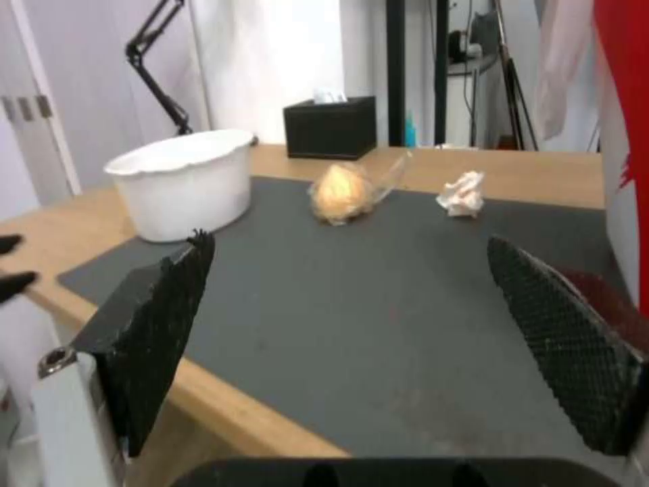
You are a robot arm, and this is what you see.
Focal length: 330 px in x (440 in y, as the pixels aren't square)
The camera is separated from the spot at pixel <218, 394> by 26.8 centimeters.
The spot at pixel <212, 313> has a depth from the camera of 34.4 centimeters.
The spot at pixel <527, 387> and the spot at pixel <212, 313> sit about 28.6 centimeters from each other.
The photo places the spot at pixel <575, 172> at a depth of 52.1 centimeters.
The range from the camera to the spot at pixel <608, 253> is 34.8 centimeters.
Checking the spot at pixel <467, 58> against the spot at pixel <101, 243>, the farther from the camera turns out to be the spot at pixel <467, 58>.
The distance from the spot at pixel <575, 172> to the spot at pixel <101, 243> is 77.6 centimeters.
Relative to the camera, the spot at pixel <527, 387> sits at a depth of 23.2 centimeters.
